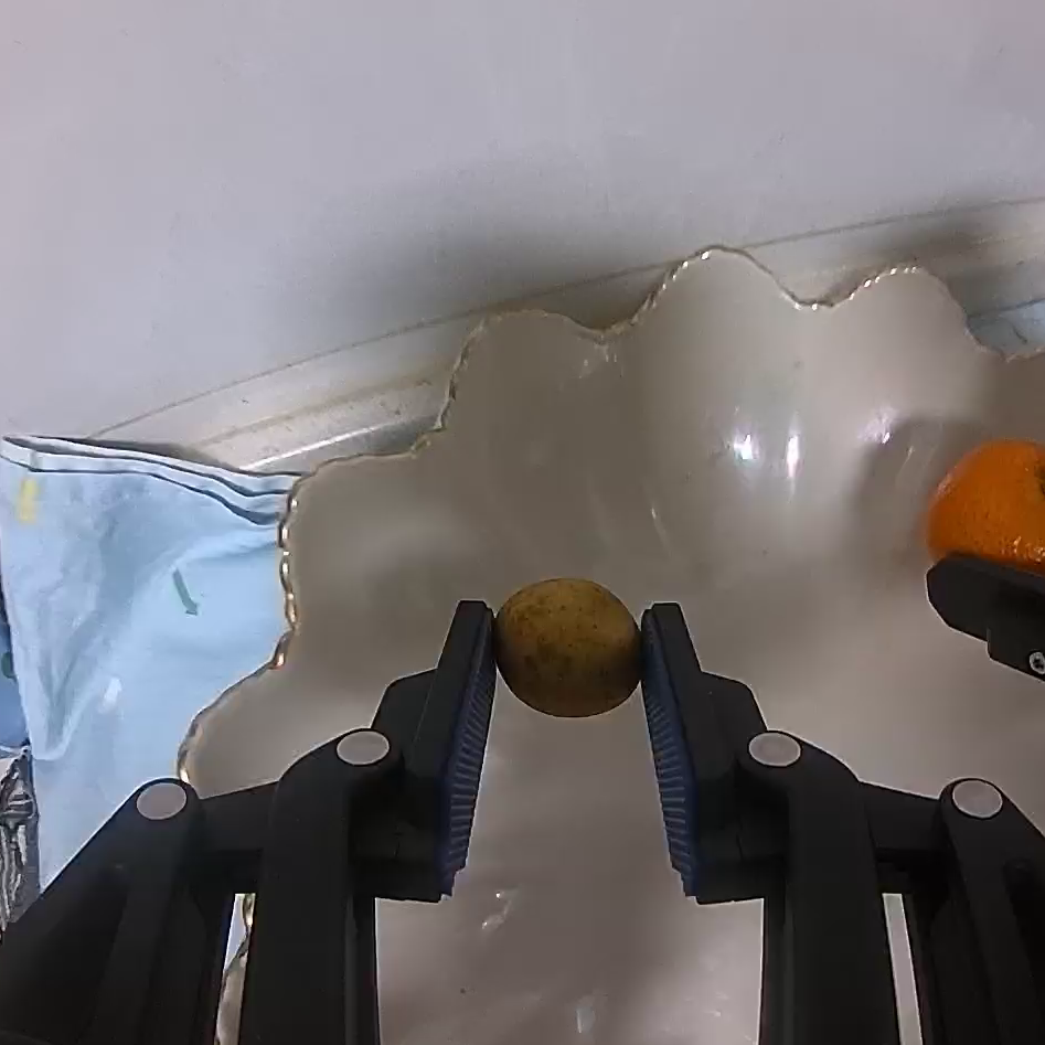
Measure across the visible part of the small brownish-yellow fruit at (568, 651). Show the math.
Actual size: about 2.5 cm
Edge pixels: (565, 578), (571, 717)
Apparent size = sqrt((571 - 565)^2 + (717 - 578)^2) = 139 px
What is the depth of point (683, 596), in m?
0.19
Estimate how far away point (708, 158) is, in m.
0.16
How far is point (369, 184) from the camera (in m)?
0.14
